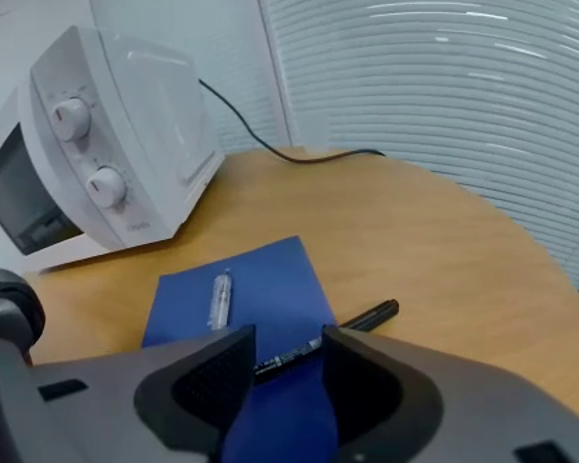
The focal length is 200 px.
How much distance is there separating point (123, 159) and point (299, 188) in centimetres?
21.5

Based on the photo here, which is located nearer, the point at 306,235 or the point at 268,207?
the point at 306,235

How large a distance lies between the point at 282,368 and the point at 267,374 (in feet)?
0.036

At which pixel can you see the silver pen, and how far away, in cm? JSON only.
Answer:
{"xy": [220, 296], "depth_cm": 15.2}

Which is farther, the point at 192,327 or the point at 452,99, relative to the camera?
the point at 452,99

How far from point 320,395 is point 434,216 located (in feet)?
0.633

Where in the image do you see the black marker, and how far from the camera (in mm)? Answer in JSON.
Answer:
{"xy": [304, 351], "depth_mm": 110}

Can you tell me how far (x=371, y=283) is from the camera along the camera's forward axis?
14.2cm

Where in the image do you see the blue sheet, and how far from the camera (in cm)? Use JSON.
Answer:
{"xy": [254, 311], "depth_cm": 14.1}

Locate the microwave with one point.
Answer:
(98,163)

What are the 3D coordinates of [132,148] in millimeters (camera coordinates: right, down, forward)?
(-149, -78, 155)

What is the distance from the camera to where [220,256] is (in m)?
0.198

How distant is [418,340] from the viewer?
0.333 feet

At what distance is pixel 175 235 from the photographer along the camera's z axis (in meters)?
0.249

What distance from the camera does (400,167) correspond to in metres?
0.285

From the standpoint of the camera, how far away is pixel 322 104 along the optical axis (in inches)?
18.19

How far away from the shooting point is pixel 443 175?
403mm

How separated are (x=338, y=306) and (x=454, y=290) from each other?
0.087 meters

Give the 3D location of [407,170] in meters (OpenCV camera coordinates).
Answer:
(0.181, -0.094, 0.275)

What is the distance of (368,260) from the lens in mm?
159

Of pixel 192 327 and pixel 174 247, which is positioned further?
pixel 174 247

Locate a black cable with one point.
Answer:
[295,160]
